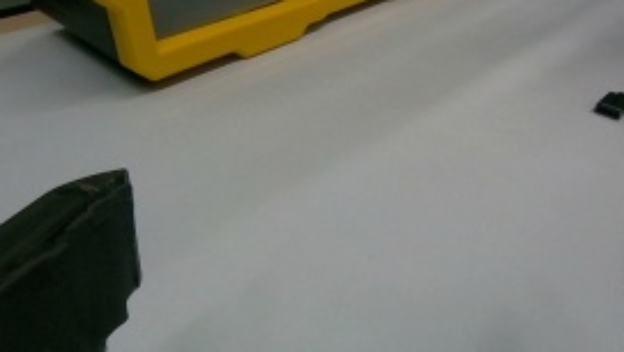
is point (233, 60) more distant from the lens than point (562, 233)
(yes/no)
Yes.

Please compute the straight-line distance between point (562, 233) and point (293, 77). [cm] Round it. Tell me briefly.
Point (562, 233) and point (293, 77) sit about 18cm from each other.

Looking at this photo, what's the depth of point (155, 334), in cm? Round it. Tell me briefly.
Relative to the camera, point (155, 334) sits at a depth of 17cm.

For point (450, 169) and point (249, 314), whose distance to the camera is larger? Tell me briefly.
Of point (450, 169) and point (249, 314), the one with the larger depth is point (450, 169).

